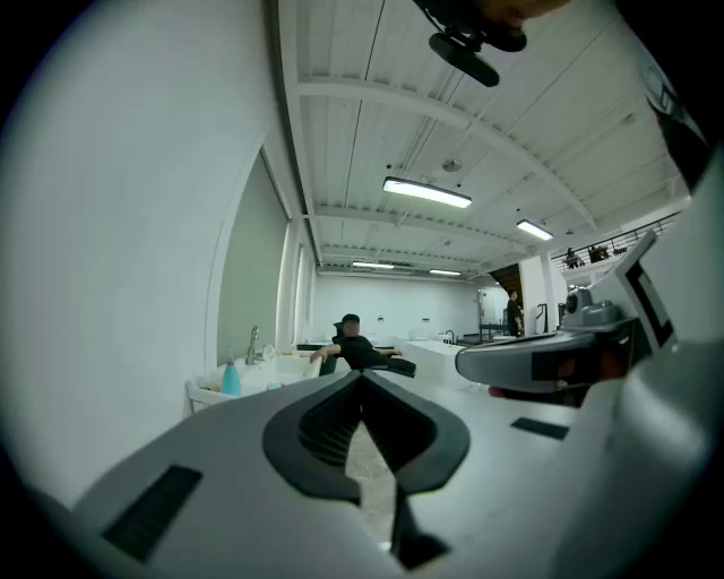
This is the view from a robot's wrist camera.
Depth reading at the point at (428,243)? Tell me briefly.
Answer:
Maybe 3.97 meters.
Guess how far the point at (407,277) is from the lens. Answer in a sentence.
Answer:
It's about 4.83 meters away.
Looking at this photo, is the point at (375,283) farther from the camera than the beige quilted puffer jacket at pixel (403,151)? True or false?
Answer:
I don't see the beige quilted puffer jacket anywhere in the frame.
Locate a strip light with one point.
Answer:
(427,193)
